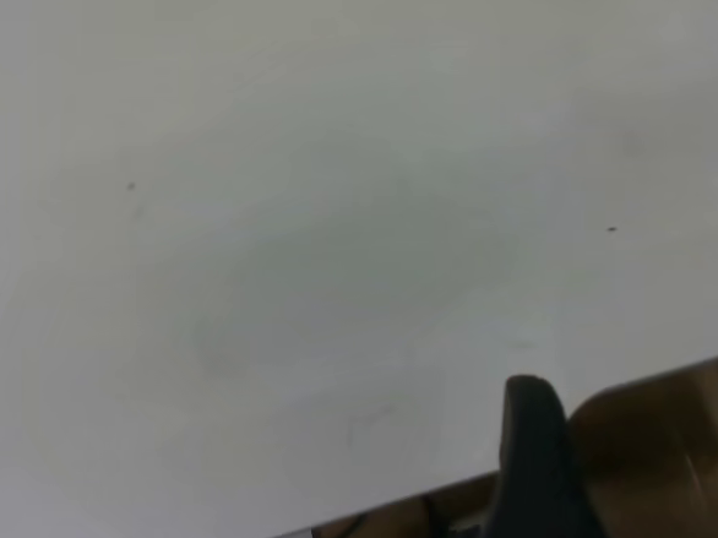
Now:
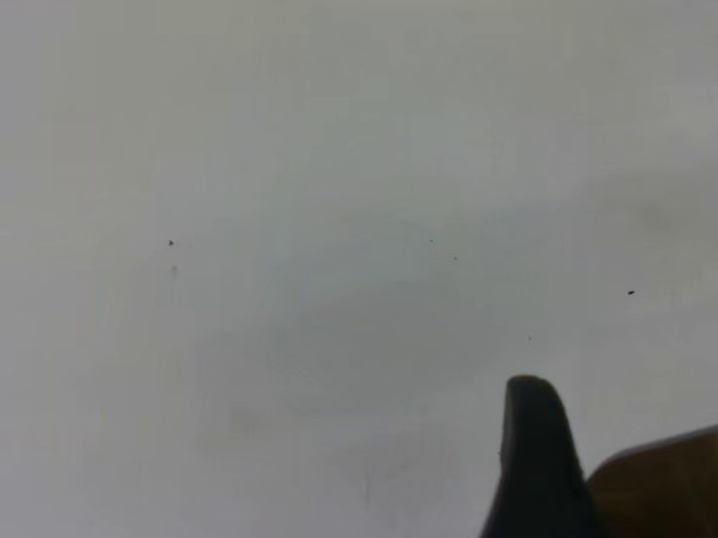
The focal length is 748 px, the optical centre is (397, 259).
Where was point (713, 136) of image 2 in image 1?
[696, 61]
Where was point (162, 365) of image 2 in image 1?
[128, 316]
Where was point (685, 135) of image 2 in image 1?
[667, 60]
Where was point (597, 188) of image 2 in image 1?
[576, 119]
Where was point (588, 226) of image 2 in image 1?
[567, 160]
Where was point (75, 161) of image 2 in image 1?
[21, 98]
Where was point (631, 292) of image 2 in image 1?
[614, 227]
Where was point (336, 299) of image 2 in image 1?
[307, 243]
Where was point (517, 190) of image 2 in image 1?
[493, 123]
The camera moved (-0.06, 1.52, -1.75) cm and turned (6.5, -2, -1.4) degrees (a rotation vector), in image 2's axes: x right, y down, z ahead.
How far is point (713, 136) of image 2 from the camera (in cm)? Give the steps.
In image 1: (696, 61)
Lens distortion: small
Corrected for the turn = (696, 61) rotated by (-6.5, 2, 1.4) degrees = (723, 155)
Parallax in y = 155 - 136 = 19 px
Pixels from centre = 155 - 259 = -104 px
Depth = (focal length * move down - pixels from centre * move ahead) / parallax = (748 * 1.52 - (-104) * (-1.75)) / 19 = (1136.96 - 182) / 19 = 954.96 / 19 = 50.3 cm
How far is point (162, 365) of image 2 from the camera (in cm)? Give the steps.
In image 1: (128, 316)
Lens distortion: small
Corrected for the turn = (128, 316) rotated by (-6.5, 2, 1.4) degrees = (151, 395)
Parallax in y = 395 - 365 = 30 px
Pixels from centre = 395 - 259 = 136 px
Depth = (focal length * move down - pixels from centre * move ahead) / parallax = (748 * 1.52 - 136 * (-1.75)) / 30 = (1136.96 - (-238)) / 30 = 1374.96 / 30 = 45.8 cm
